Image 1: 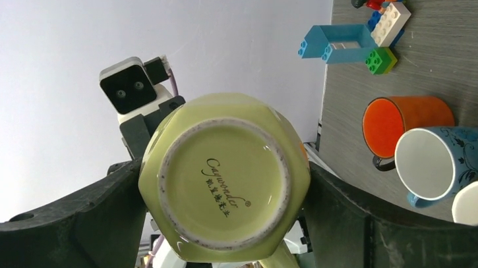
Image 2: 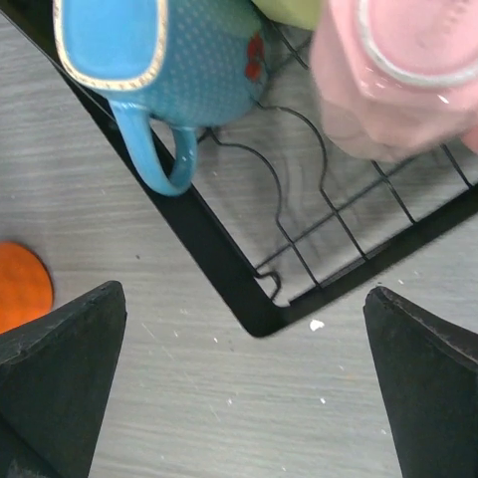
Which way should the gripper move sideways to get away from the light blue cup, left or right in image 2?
right
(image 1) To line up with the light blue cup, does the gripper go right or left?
right
